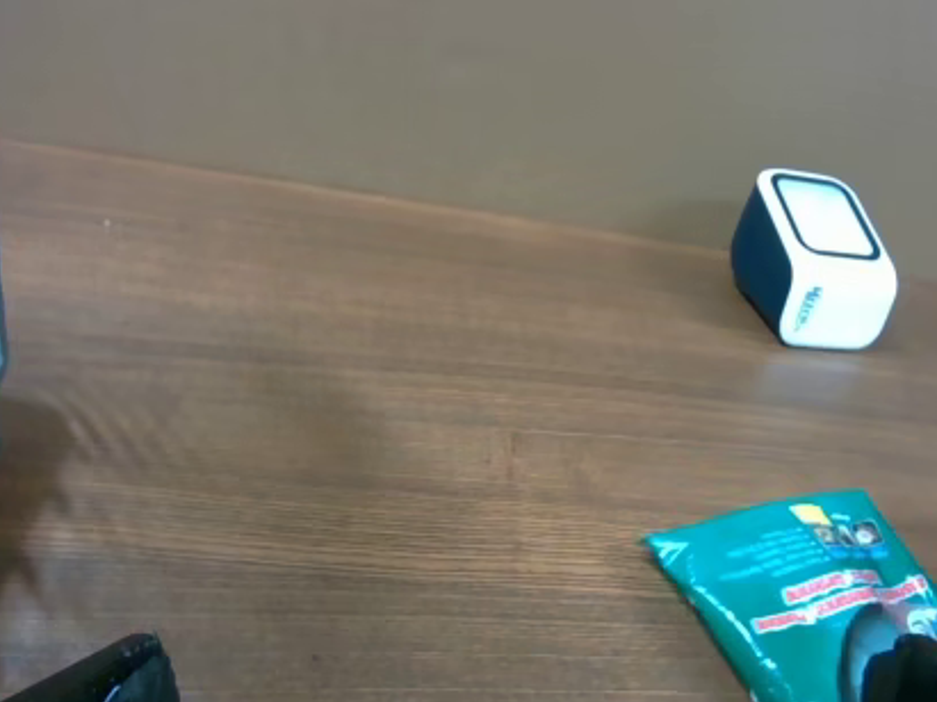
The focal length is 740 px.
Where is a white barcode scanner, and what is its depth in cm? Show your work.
Pixel: (808, 251)
Edge pixels: (732, 258), (887, 258)
Size in the image = 887 - 732 = 155 px
True size ~ 11.1 cm
Distance = focal length * true size / size in the image = 740 * 11.1 / 155 = 53.0 cm
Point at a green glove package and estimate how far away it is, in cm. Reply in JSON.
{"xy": [796, 573], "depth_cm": 32.4}
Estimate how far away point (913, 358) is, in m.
0.559
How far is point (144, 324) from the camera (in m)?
0.398
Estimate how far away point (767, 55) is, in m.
0.555
